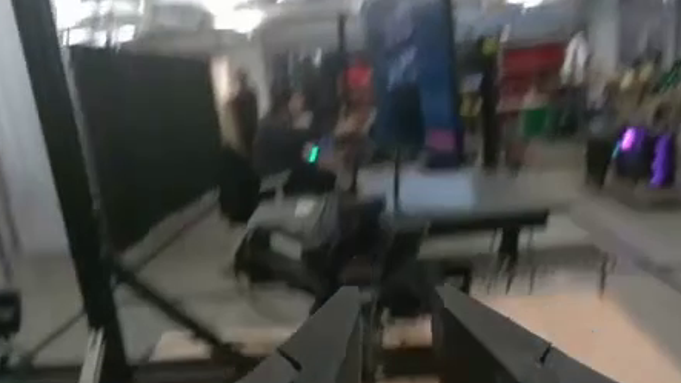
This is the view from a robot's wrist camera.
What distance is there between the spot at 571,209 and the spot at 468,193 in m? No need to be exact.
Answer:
3.3
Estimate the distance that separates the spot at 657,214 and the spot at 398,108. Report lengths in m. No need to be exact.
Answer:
3.5
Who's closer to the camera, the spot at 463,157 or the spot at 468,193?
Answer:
spot at 463,157
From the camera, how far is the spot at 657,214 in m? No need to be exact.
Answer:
3.7
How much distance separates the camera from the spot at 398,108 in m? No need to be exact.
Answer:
1.2
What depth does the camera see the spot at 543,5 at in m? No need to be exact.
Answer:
4.4
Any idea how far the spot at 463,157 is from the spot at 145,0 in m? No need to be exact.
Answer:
3.9
